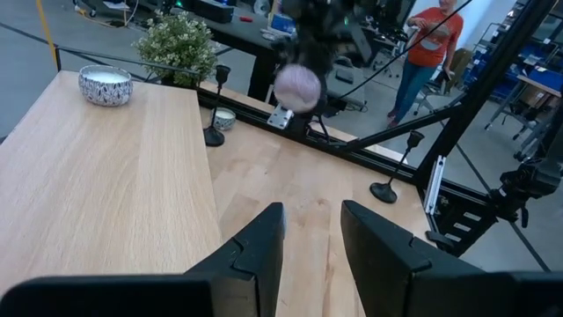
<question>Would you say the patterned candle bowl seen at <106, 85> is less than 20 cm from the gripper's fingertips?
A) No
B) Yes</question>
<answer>A)</answer>
